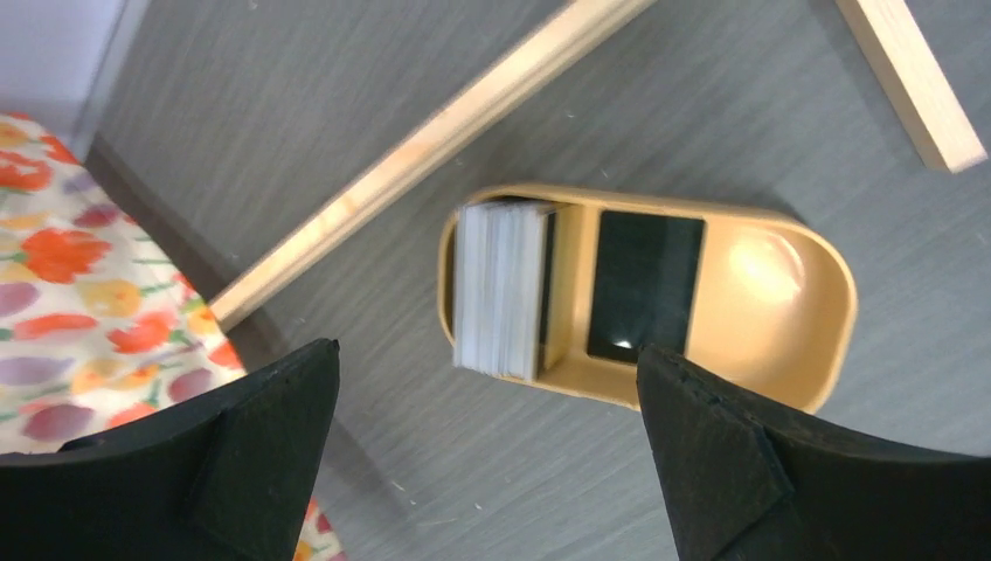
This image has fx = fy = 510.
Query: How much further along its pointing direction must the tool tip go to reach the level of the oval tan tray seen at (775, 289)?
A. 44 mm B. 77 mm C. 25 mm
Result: B.
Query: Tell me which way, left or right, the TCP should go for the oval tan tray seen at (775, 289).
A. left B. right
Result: B.
